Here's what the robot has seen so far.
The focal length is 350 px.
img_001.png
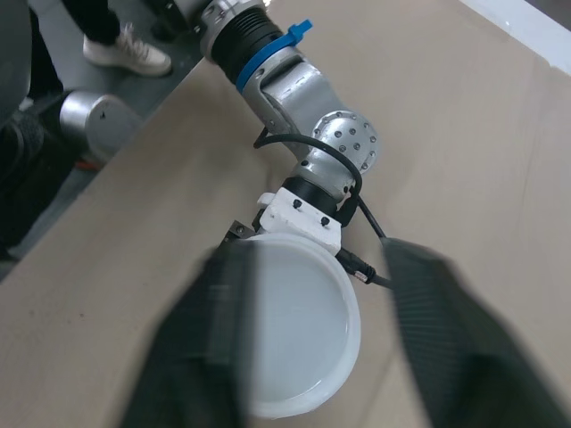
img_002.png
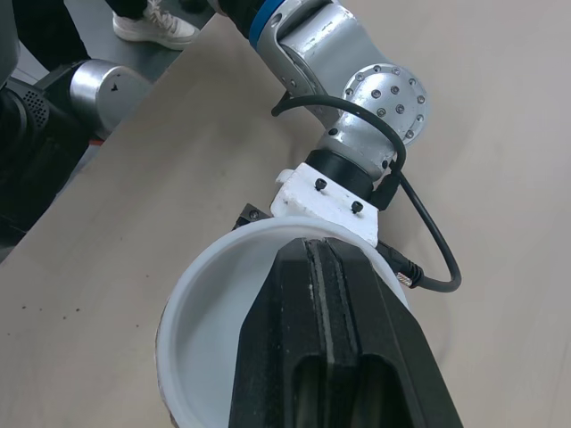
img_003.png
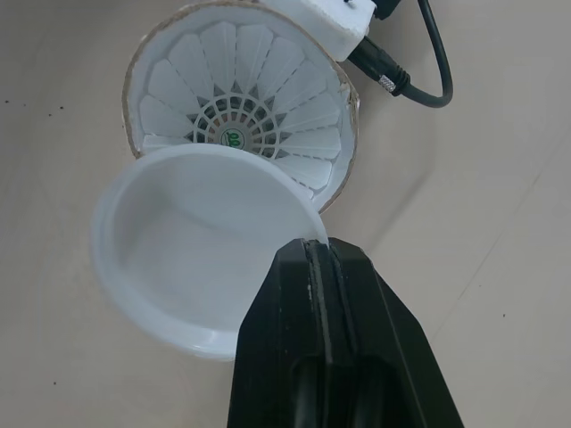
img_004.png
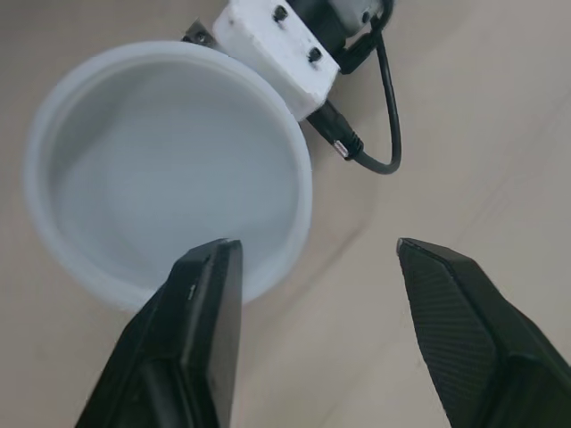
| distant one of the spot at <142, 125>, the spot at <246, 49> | spot at <246, 49> |
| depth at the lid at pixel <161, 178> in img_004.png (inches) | 3.9 |
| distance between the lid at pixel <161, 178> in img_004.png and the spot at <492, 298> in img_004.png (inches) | 3.4 |
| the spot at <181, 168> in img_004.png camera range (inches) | 4.0 |
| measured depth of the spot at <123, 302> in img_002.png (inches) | 9.3 |
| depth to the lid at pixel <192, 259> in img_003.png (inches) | 4.3 |
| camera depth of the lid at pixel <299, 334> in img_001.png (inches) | 5.5 |
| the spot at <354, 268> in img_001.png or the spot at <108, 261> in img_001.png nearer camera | spot at <354, 268> in img_001.png |
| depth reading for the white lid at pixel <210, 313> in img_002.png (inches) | 3.5 |
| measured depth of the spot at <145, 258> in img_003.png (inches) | 4.0 |
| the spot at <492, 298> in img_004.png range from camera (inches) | 2.6 |
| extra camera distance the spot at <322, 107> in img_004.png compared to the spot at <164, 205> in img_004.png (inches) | 1.9 |
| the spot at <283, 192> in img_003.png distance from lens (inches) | 3.8 |
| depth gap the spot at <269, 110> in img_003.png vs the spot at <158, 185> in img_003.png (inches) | 1.9 |
